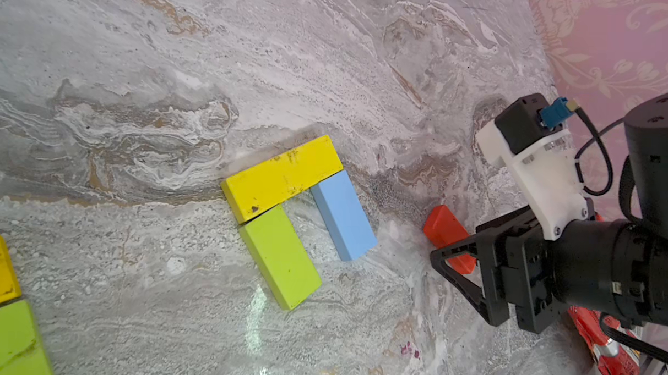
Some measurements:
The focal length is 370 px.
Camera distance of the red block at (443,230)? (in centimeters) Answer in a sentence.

Relative to the camera, the red block at (443,230) sits at a depth of 33.8 cm.

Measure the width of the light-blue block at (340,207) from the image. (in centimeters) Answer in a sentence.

The span of the light-blue block at (340,207) from edge to edge is 3.1 cm.

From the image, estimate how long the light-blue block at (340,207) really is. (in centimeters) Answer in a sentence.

The true length of the light-blue block at (340,207), not its pixel size, is 6.0 cm.

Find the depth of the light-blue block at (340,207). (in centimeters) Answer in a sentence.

From the viewpoint of this photo, the light-blue block at (340,207) is 27.9 cm away.

